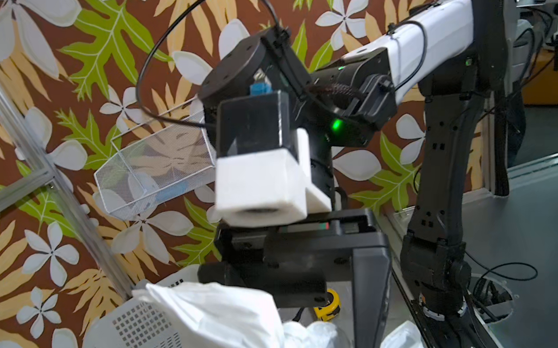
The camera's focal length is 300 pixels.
Prompt: As seen in the photo, which lies farther from the camera: the bag handle at 216,326 or point 472,105?
Response: point 472,105

Prompt: Report the depth value at point 29,254. (in centimeters)
Response: 63.3

Prompt: How far into the scene is point 384,283, counting from the camera (centimeters)?
Response: 14.6

Prompt: What margin of depth does point 492,278 have over point 211,335 (centimeters)?
Response: 43.7

Prompt: What's the length of the vector from point 51,234 to the bag handle at 216,326 (centimeters)?
Response: 81.6

Prompt: Checking: how far is point 51,234 from my camera right now (centimeters)?
Response: 70.1

Prompt: Point 134,64 is how far from the camera (centimeters)?
Response: 64.7

